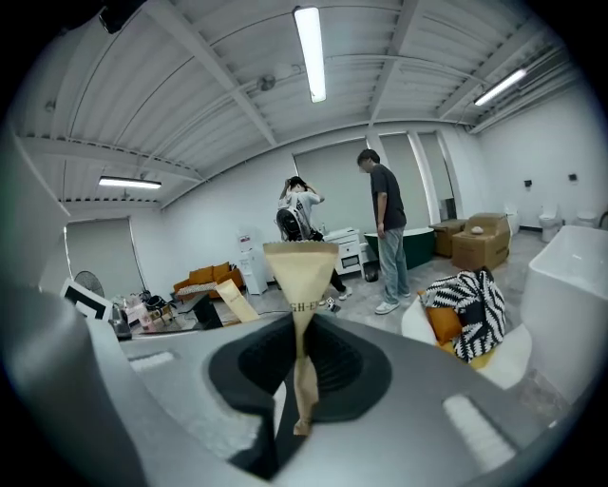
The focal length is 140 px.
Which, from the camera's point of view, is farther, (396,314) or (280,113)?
(280,113)

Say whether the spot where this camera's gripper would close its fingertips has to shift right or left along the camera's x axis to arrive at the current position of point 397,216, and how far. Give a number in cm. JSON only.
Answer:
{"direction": "right", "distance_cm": 89.8}

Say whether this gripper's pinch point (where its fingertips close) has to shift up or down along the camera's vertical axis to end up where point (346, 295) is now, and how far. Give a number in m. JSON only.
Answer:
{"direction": "down", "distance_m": 0.642}

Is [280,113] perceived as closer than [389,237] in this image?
No

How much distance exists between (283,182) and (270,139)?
0.860 metres

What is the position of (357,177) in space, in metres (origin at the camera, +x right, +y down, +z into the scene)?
(1.059, -1.324, 2.646)

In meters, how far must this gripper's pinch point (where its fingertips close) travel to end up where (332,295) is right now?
2.040

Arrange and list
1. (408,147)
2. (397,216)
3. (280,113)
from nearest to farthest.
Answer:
(397,216) → (280,113) → (408,147)

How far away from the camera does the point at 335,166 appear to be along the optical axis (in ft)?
8.786

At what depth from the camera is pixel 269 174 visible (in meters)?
2.784

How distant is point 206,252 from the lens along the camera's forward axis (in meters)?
3.195

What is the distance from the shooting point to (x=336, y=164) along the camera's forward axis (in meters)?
2.667

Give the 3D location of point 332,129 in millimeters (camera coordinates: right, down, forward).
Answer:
(516, -2167, 2302)

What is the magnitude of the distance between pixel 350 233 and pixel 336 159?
163.0cm

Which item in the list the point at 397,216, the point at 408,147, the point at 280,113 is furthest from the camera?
the point at 408,147

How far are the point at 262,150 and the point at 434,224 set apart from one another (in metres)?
3.660

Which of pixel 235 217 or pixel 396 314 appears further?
pixel 235 217

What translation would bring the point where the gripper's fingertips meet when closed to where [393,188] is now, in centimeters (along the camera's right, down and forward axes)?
(87.2, -58.3, 111.4)

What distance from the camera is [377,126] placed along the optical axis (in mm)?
2338

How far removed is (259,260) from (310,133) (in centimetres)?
268.8

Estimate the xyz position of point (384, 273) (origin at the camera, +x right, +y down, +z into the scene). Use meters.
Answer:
(0.814, 0.311, 1.349)

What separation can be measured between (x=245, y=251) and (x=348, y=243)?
1933mm

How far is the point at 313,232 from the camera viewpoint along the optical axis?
165.9 cm

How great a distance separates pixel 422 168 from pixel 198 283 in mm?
5810

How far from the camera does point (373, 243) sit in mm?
2206

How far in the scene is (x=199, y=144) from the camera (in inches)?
73.50

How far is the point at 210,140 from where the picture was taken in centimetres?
190.3
